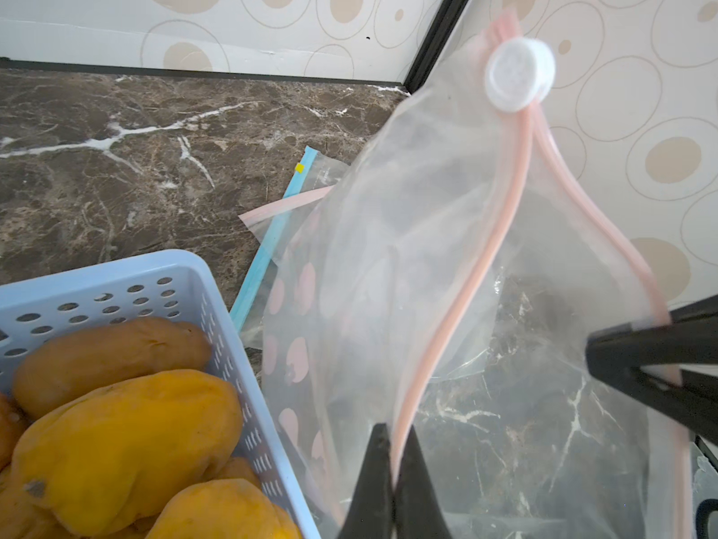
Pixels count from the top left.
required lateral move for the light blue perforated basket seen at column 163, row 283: left
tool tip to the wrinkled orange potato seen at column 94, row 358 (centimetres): 17.7
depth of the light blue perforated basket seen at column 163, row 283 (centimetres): 19.4
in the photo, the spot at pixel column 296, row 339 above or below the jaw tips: above
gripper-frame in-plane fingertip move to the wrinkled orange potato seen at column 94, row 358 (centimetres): 16.3 to the left / 2.8 down
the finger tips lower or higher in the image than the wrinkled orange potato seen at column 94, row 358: lower
